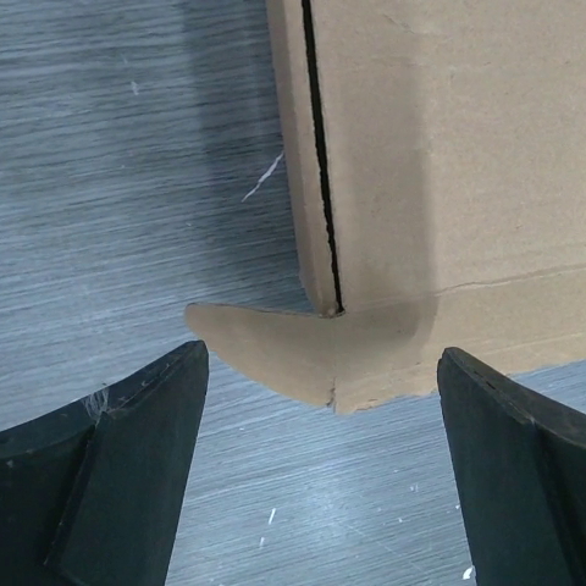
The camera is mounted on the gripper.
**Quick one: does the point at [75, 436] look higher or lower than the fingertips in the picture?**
Lower

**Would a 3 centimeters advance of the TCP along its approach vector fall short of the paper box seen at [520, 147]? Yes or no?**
Yes

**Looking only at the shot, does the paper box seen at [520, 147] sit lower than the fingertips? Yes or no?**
No

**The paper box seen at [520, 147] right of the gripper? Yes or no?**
Yes

